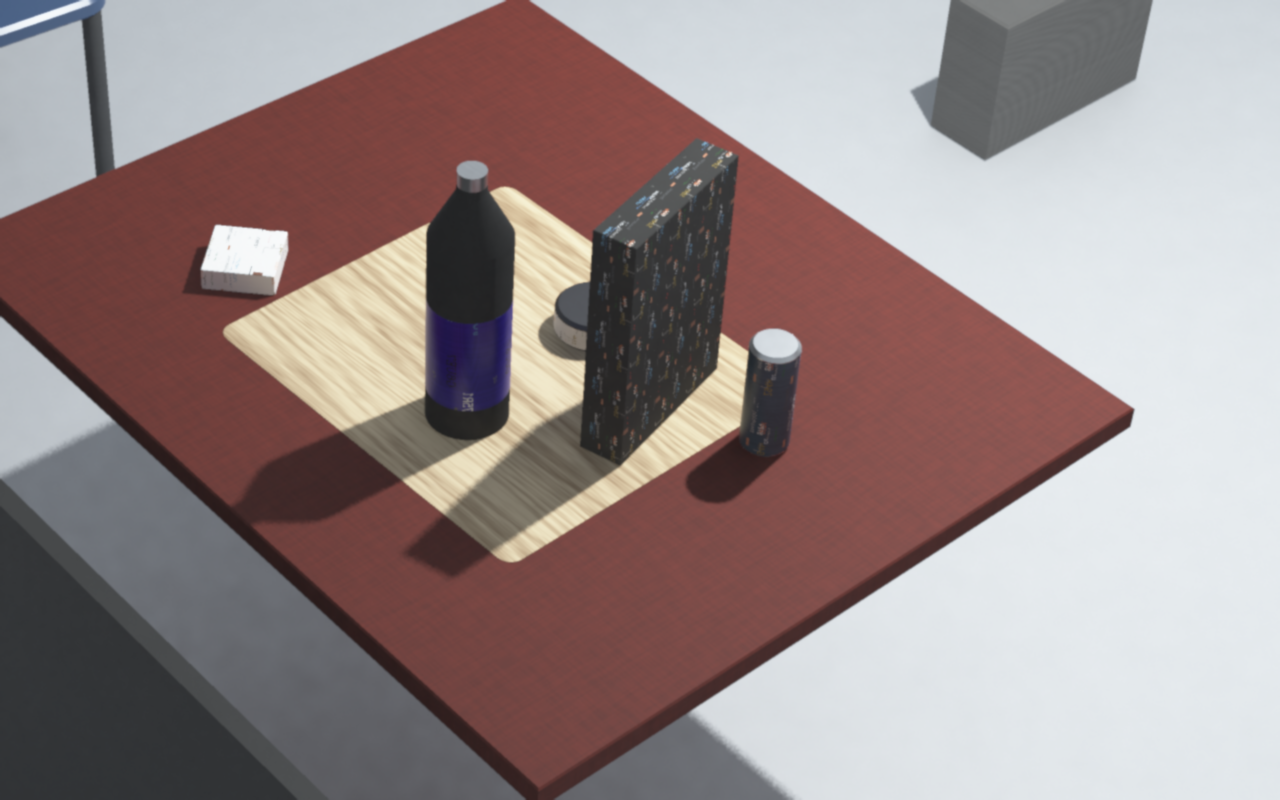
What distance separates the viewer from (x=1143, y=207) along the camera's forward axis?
4236mm

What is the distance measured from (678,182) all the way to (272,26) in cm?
198.2

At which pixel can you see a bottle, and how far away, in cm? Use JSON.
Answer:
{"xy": [469, 311], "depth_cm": 265.1}

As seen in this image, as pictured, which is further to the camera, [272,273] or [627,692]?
[272,273]

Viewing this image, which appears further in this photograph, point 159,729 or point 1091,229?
point 1091,229

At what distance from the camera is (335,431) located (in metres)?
2.763

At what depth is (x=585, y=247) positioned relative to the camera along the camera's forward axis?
9.898ft

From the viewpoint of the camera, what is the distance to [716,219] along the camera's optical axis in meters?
2.704

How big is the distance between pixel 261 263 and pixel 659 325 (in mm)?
494

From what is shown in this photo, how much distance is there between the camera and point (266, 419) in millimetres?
2770

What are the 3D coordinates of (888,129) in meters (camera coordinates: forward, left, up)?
(4.355, -0.402, 0.437)

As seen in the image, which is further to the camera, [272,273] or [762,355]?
[272,273]

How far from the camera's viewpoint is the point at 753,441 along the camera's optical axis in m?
2.757

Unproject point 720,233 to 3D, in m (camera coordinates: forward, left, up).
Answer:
(2.728, -0.082, 0.169)

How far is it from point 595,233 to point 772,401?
274 millimetres

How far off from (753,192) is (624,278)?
21.81 inches

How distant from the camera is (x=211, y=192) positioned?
3.053 metres

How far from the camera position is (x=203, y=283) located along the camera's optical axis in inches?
114.87
